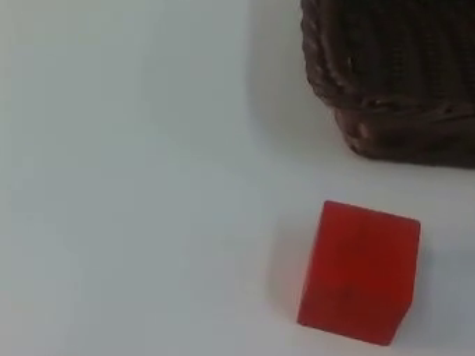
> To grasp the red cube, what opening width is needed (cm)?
5.0 centimetres
